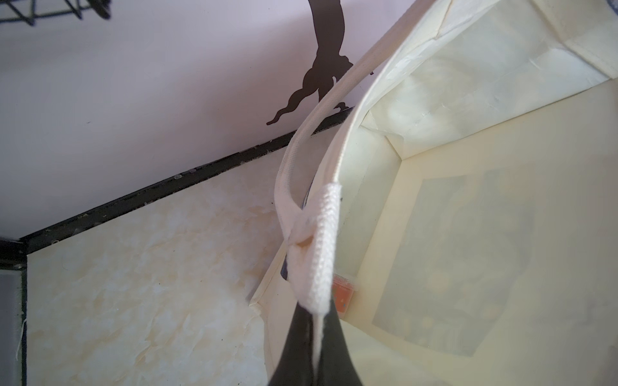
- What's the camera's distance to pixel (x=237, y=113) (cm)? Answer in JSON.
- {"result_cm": 37.7}
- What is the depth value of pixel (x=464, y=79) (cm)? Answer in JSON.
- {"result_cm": 21.6}
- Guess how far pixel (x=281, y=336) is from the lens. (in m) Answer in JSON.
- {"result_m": 0.146}
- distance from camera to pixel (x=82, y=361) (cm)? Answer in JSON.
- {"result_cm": 28.6}
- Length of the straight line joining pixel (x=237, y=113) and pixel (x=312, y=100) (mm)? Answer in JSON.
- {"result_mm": 152}
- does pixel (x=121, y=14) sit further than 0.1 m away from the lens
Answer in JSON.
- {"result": true}
